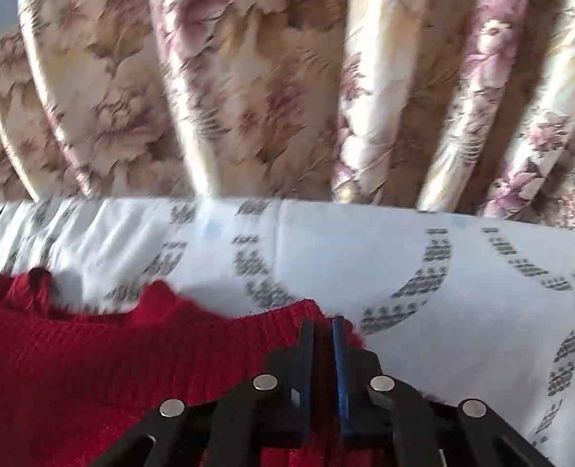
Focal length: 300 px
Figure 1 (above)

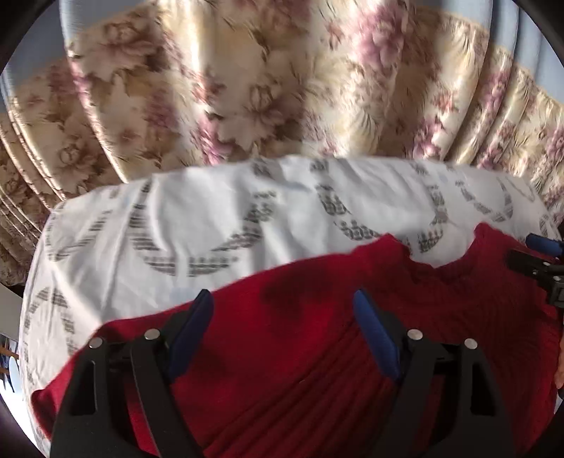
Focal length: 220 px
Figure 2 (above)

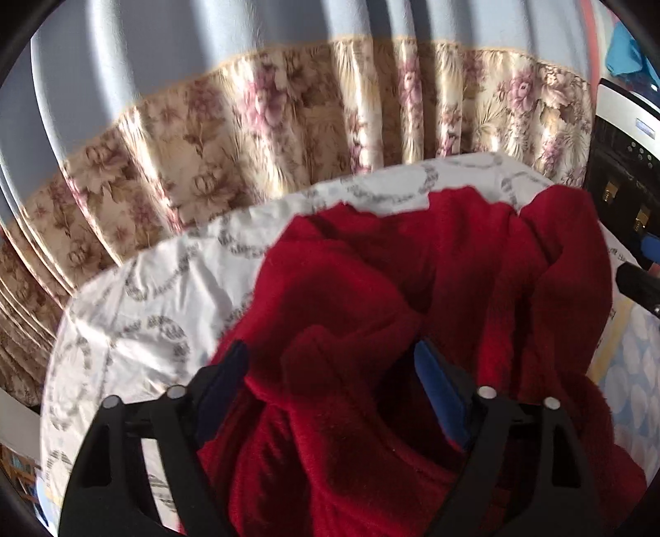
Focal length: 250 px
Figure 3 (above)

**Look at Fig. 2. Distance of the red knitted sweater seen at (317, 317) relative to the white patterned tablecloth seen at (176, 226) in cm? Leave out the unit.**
14.2

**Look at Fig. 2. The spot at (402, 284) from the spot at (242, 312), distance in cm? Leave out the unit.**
11.1

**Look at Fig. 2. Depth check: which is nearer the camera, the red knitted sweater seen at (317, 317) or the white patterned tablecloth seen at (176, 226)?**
red knitted sweater

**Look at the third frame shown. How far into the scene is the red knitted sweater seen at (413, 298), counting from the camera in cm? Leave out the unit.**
19.1

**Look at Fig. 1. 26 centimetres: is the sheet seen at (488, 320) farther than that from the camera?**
Nope

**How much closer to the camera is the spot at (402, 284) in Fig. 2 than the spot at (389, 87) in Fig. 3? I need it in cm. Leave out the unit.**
28.6

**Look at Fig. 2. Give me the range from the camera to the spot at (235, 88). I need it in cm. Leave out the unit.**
25.8

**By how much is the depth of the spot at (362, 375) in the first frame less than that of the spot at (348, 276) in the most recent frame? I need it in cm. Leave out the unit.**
12.2

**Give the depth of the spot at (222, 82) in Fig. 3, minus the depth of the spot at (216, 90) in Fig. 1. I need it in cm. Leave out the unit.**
7.4

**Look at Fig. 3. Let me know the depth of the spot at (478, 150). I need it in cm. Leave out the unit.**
53.3

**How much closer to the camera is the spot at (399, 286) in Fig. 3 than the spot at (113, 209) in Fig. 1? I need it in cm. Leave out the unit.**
4.4

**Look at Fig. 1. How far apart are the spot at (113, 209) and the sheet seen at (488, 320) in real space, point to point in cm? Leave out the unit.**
31.8

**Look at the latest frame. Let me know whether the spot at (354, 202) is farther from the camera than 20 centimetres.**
Yep

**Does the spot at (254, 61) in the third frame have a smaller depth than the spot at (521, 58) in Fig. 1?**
Nope

